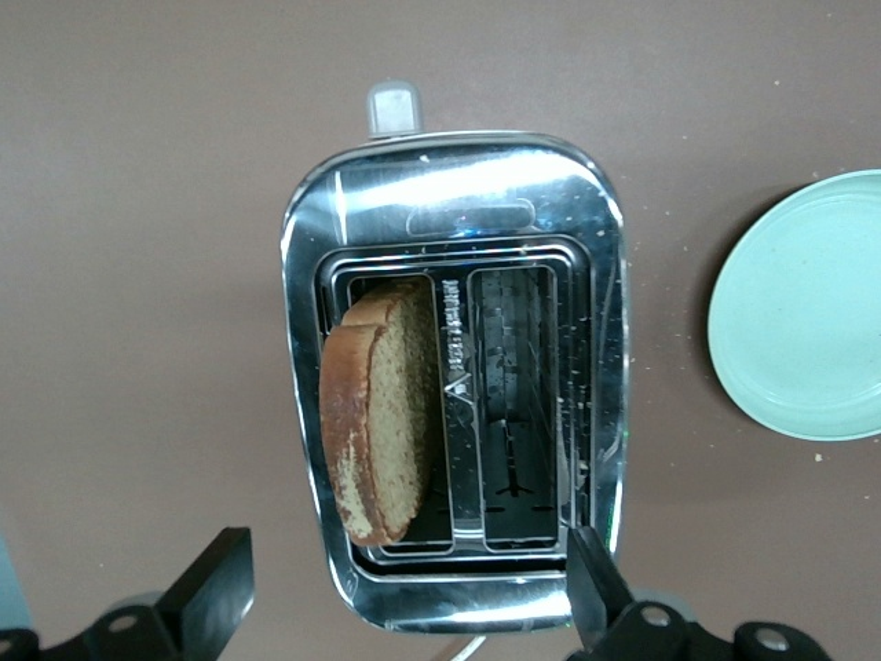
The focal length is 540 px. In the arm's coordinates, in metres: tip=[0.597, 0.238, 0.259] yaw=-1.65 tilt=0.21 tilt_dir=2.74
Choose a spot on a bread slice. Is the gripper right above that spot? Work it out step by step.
Bread slice: pixel (377, 379)
Where the gripper would land: (435, 419)
Offset right in the picture ≈ -0.020 m
Offset up in the picture ≈ 0.030 m
Picture right, in the arm's axes = (cos(yaw), sin(yaw)) = (cos(-1.65), sin(-1.65)) = (-0.079, -0.997)
Picture up, in the arm's axes = (-sin(yaw), cos(yaw)) = (0.997, -0.079)
Move = offset right × picture right + offset up × picture up = -0.020 × (-0.079, -0.997) + 0.030 × (0.997, -0.079) = (0.031, 0.018) m
New position = tip + move = (0.597, 0.238) + (0.031, 0.018) = (0.628, 0.256) m
Distance to move = √(0.031² + 0.018²) = 0.036 m
Lined up (within 0.02 m)? 0.036 ≥ 0.02, so no
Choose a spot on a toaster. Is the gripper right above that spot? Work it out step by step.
Toaster: pixel (505, 216)
Where the gripper would land: (435, 419)
Offset right in the picture ≈ 0.030 m
Offset up in the picture ≈ 0.091 m
Picture right, in the arm's axes = (cos(yaw), sin(yaw)) = (cos(-1.65), sin(-1.65)) = (-0.079, -0.997)
Picture up, in the arm's axes = (-sin(yaw), cos(yaw)) = (0.997, -0.079)
Move = offset right × picture right + offset up × picture up = 0.030 × (-0.079, -0.997) + 0.091 × (0.997, -0.079) = (0.088, -0.037) m
New position = tip + move = (0.597, 0.238) + (0.088, -0.037) = (0.685, 0.201) m
Distance to move = √(0.088² + (-0.037)²) = 0.095 m
Lined up (within 0.02 m)? 0.095 ≥ 0.02, so no
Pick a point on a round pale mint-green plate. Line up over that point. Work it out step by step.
Round pale mint-green plate: pixel (796, 295)
Where the gripper would land: (435, 419)
Offset right in the picture ≈ 0.255 m
Offset up in the picture ≈ 0.019 m
Picture right, in the arm's axes = (cos(yaw), sin(yaw)) = (cos(-1.65), sin(-1.65)) = (-0.079, -0.997)
Picture up, in the arm's axes = (-sin(yaw), cos(yaw)) = (0.997, -0.079)
Move = offset right × picture right + offset up × picture up = 0.255 × (-0.079, -0.997) + 0.019 × (0.997, -0.079) = (-0.001, -0.256) m
New position = tip + move = (0.597, 0.238) + (-0.001, -0.256) = (0.596, -0.018) m
Distance to move = √((-0.001)² + (-0.256)²) = 0.256 m
Lined up before the move (within 0.02 m)? 0.256 ≥ 0.02, so no
